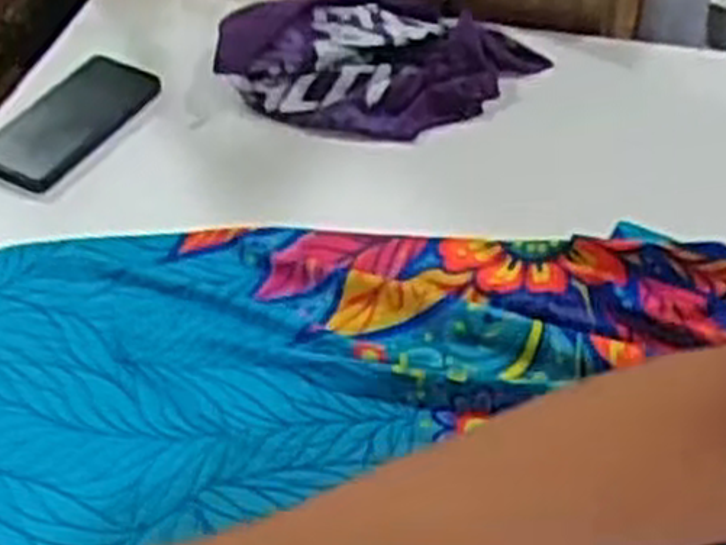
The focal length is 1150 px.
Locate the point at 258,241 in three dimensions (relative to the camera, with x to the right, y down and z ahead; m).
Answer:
(-0.080, -0.023, 0.879)

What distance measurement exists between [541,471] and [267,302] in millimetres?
409

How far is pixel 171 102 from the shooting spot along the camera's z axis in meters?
1.006

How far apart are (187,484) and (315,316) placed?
161mm

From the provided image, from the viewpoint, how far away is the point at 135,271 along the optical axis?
0.881 meters

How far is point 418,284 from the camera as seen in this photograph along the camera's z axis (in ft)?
2.724

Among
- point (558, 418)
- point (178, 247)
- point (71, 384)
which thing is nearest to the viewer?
point (558, 418)

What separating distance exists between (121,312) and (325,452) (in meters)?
0.204

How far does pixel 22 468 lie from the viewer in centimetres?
75.0

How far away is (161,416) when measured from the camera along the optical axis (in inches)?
30.35

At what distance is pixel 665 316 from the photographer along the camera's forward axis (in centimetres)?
79.9

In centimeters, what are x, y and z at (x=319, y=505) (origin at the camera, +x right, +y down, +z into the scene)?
(-1.9, 10.1, 48.9)

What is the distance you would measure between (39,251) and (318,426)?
284mm

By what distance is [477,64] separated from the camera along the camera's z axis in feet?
3.307

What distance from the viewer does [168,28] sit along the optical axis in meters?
1.168

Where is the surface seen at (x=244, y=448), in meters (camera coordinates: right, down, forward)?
(-0.078, 0.116, 0.748)

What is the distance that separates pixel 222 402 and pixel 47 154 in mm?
343

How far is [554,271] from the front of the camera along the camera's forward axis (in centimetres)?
83.1

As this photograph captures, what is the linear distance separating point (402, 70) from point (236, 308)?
28.9 cm

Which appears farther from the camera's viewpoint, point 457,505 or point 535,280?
point 535,280

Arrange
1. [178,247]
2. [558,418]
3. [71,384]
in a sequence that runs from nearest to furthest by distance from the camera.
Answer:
[558,418] < [71,384] < [178,247]

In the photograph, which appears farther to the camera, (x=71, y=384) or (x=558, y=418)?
(x=71, y=384)

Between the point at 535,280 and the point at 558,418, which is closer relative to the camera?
the point at 558,418
